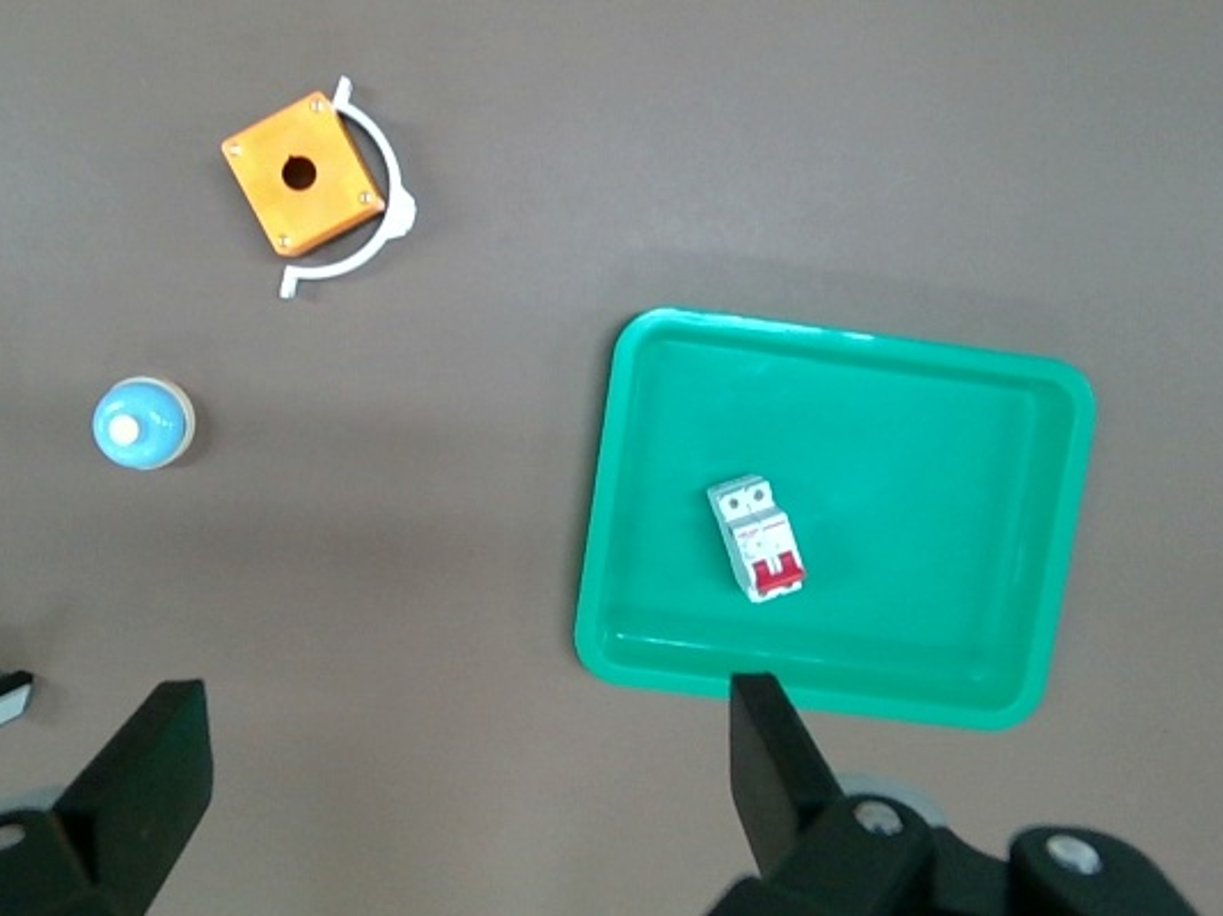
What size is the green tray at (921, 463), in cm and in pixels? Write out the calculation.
Actual size ~ 32.6 cm
Edges: (596, 489), (1068, 553)
Apparent size = sqrt((1068 - 596)**2 + (553 - 489)**2) = 476 px
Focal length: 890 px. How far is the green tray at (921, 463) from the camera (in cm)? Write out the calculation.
Depth = focal length * actual size / apparent size = 890 * 32.6 / 476 = 61.0 cm
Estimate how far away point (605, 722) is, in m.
0.638
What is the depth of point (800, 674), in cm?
62.1
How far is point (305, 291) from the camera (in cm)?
61.2
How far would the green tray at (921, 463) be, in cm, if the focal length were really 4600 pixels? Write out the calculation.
Depth = focal length * actual size / apparent size = 4600 * 32.6 / 476 = 315.0 cm
